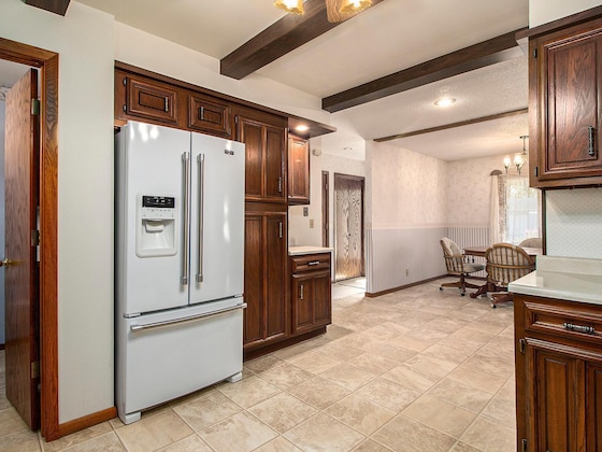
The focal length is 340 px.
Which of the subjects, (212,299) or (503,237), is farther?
(503,237)

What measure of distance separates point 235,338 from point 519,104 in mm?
3939

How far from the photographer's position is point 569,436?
4.87 feet

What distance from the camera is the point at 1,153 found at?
310cm

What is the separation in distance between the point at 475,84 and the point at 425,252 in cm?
385

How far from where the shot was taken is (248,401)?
2.26 metres

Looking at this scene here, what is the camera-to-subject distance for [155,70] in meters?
2.44

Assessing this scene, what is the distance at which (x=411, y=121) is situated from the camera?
14.8 ft

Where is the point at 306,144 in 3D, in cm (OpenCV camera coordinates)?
(6, -88, 367)

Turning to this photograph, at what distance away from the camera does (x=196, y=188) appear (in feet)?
7.38

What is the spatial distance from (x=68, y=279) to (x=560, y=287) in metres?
2.52

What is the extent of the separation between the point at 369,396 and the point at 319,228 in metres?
2.47

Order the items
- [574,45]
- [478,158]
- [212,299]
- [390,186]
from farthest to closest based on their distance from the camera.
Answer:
[478,158]
[390,186]
[212,299]
[574,45]

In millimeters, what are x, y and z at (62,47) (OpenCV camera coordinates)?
(-1360, -1015, 1900)

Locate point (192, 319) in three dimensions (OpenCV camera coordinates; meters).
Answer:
(-0.71, 0.61, 2.22)

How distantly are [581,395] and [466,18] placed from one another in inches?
89.7

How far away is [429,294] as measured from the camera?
559 centimetres

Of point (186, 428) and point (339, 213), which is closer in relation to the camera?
point (186, 428)

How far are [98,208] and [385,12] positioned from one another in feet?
7.17

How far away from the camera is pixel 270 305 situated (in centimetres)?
302

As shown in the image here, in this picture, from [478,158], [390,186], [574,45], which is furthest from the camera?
[478,158]

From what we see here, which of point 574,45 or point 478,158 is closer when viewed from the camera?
point 574,45

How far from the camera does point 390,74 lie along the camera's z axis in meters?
3.18
